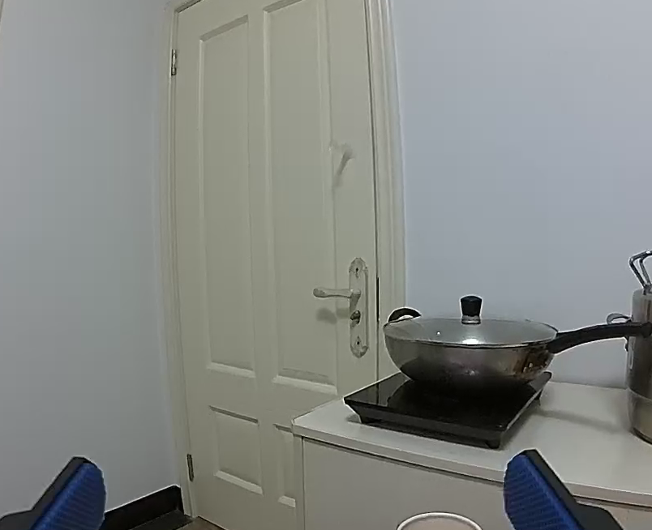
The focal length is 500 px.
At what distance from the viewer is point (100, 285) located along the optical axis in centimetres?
161.1

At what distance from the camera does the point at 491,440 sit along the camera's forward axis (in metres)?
0.664

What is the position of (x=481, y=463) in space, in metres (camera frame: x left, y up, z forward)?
(-0.216, -0.267, 0.627)

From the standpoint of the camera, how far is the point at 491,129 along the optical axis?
1.075m

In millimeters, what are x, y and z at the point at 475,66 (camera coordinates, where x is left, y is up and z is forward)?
(-352, 474, 1085)

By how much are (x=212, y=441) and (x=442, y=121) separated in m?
1.311

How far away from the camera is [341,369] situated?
1.343m

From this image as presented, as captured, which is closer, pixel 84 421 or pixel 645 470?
pixel 645 470

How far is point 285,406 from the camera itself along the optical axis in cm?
147.6

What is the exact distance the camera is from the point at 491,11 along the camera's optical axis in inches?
41.28

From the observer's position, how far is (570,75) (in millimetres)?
954

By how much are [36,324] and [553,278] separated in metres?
1.483

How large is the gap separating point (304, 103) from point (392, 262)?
1.731 feet

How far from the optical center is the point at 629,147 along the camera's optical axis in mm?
892

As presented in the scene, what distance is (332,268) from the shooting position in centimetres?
135.1

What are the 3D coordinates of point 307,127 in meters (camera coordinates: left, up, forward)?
(0.049, 0.389, 1.383)

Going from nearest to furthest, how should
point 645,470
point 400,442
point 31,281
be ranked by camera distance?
1. point 645,470
2. point 400,442
3. point 31,281

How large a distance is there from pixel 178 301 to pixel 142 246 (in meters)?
0.242

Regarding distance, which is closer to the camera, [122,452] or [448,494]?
[448,494]

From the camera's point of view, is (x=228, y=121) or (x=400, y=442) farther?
(x=228, y=121)

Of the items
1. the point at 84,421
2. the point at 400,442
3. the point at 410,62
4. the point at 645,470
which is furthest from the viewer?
the point at 84,421

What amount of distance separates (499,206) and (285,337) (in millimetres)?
727

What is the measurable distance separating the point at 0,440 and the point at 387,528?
127.9cm
